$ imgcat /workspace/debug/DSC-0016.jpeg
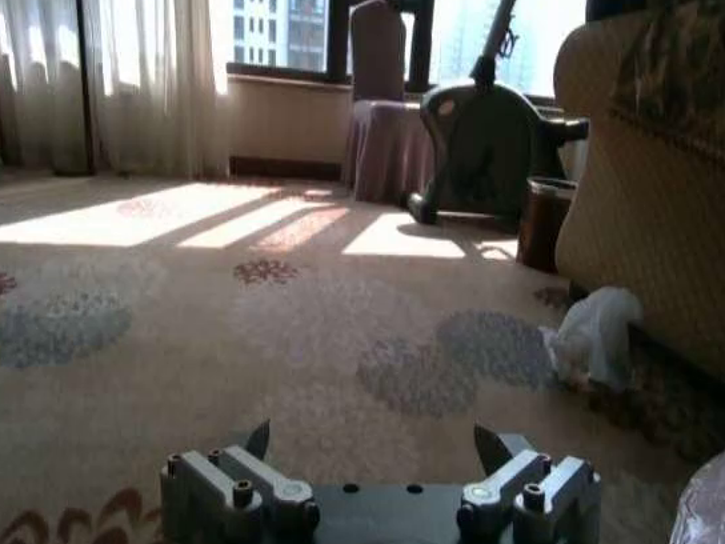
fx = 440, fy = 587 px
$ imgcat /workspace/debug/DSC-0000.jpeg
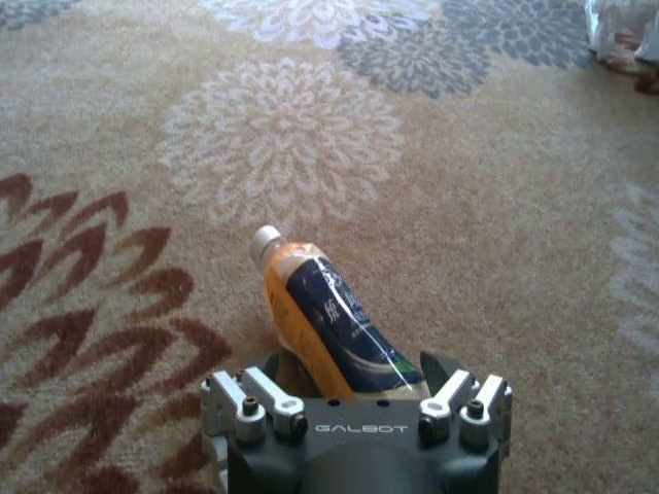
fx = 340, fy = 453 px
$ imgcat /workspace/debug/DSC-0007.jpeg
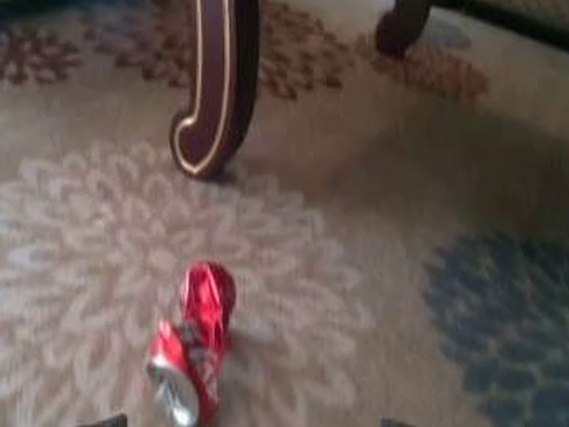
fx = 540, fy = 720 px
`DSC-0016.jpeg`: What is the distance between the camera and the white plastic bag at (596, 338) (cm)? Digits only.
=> 98.1
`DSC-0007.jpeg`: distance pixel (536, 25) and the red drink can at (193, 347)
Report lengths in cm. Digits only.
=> 143.6
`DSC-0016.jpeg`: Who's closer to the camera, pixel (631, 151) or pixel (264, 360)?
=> pixel (264, 360)
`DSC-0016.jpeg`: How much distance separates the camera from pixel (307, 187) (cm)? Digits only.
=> 269.1
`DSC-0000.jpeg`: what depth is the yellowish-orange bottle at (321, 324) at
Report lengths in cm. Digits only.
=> 22.9
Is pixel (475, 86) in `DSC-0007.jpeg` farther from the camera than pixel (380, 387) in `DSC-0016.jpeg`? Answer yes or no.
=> yes
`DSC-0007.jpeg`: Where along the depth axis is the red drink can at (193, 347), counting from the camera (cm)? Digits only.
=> 41.6
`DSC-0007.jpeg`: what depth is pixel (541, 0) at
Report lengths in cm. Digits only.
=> 152.9
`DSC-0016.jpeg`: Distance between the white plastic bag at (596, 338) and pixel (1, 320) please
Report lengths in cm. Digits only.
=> 138.4
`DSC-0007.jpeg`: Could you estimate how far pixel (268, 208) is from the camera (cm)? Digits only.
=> 67.1
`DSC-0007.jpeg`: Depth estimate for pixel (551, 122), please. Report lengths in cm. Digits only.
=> 110.2
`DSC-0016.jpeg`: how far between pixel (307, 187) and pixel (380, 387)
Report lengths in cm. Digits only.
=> 189.4
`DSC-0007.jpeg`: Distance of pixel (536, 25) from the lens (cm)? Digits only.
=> 155.4
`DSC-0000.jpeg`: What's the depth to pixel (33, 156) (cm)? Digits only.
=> 41.2
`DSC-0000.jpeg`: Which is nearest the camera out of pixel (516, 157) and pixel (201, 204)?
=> pixel (201, 204)
